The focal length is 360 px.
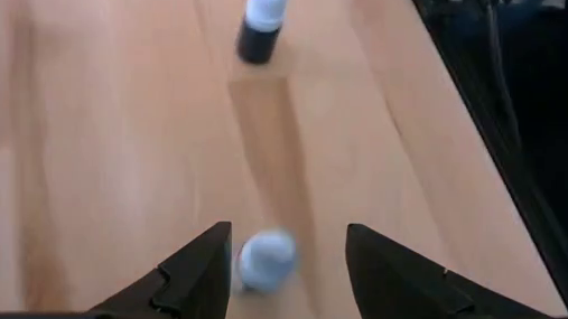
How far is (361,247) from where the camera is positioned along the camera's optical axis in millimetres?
94

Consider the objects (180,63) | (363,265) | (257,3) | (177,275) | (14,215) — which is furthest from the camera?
(180,63)

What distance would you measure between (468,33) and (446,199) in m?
0.10

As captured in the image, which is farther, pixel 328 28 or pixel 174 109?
pixel 328 28

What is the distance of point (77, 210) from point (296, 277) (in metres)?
0.09

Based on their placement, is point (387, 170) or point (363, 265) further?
point (387, 170)

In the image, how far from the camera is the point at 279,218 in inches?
6.22

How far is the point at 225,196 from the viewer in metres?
0.16

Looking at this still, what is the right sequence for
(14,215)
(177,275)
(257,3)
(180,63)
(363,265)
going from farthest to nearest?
(180,63) > (257,3) > (14,215) > (363,265) > (177,275)

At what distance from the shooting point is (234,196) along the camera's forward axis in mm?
157

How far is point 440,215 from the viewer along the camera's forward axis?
0.596ft

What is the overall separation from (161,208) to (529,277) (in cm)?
17.8

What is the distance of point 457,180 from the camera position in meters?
0.19

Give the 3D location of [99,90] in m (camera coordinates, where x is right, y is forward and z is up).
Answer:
(-0.083, 0.160, 0.031)

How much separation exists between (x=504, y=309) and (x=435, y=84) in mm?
179

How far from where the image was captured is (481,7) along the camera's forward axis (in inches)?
8.37

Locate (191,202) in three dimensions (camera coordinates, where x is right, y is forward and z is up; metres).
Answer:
(-0.039, 0.150, -0.018)

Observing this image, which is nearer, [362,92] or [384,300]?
[384,300]

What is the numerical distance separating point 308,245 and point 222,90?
8.5 centimetres

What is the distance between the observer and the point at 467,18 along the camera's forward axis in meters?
0.22

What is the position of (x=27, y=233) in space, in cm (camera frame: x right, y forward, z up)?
(-9.6, 12.8, -2.8)

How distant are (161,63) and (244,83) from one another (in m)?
0.04

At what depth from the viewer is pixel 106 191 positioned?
0.14 m
